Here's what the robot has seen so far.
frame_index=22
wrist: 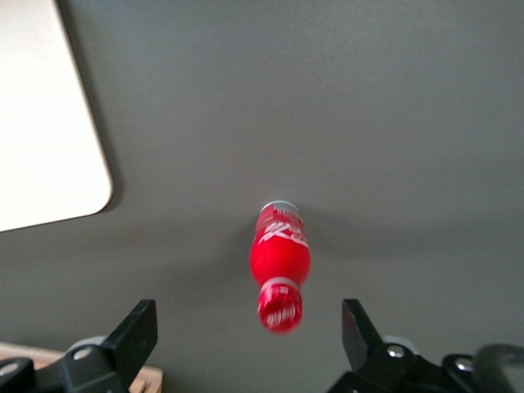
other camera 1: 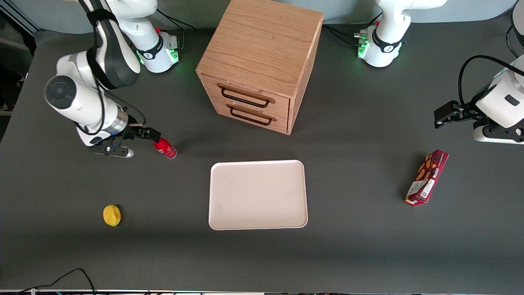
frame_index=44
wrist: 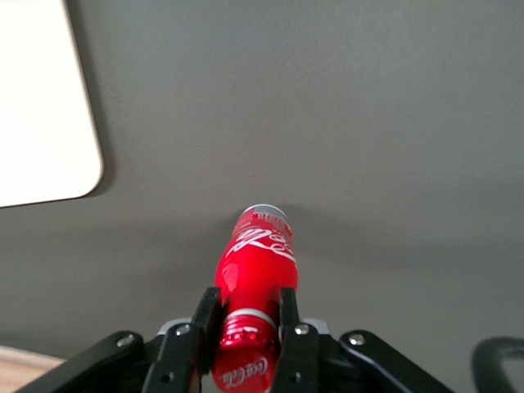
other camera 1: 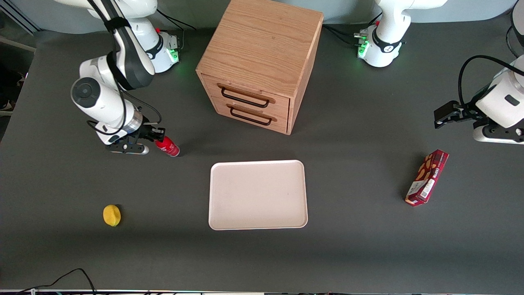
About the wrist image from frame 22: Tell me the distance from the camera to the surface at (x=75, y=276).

The depth is 37.8 centimetres.

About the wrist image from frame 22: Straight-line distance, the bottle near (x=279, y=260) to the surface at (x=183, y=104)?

About 20.3 centimetres apart.

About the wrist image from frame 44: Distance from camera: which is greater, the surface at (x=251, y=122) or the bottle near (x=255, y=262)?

That would be the surface at (x=251, y=122).

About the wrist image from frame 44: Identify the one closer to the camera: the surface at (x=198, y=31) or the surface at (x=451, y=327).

The surface at (x=198, y=31).

